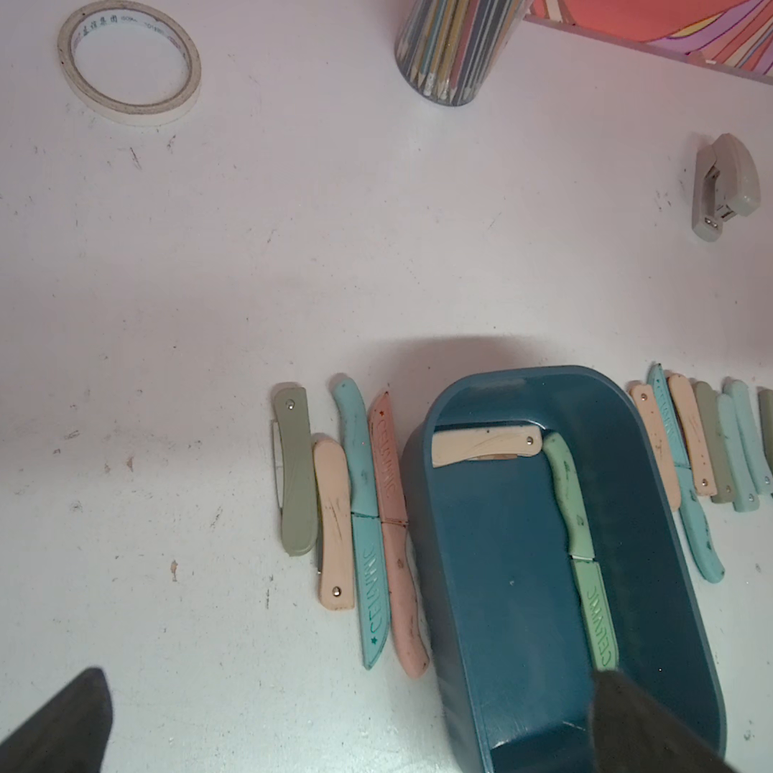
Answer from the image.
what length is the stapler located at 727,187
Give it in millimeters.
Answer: Around 87 mm long.
